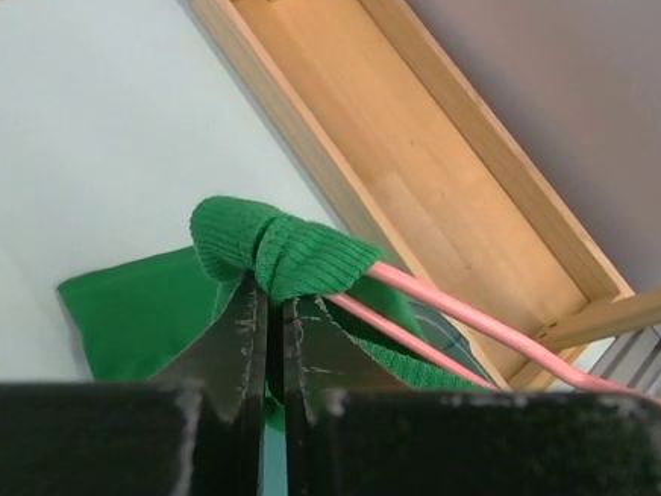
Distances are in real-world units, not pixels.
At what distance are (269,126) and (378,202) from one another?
0.15 metres

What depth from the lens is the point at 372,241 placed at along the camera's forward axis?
2.070 ft

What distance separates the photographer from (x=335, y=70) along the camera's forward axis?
724mm

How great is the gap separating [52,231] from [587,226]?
0.61 metres

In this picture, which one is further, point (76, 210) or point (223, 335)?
point (76, 210)

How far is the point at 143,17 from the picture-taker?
2.129 feet

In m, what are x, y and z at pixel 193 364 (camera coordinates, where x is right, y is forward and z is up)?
(-0.020, 0.087, -0.017)

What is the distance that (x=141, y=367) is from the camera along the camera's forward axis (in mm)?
482

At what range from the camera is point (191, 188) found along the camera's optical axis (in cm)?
59.9

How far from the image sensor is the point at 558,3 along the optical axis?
24.97 inches

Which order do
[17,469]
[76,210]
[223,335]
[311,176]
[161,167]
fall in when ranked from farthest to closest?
1. [311,176]
2. [161,167]
3. [76,210]
4. [223,335]
5. [17,469]

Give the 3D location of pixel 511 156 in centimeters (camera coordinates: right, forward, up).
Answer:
(21.8, 72.9, 11.1)

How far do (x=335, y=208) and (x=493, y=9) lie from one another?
0.30 meters

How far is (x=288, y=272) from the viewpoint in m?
0.13

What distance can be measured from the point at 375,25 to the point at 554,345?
0.45 meters

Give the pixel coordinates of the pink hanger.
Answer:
(475,317)

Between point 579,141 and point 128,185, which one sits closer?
point 128,185

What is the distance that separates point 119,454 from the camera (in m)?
0.03
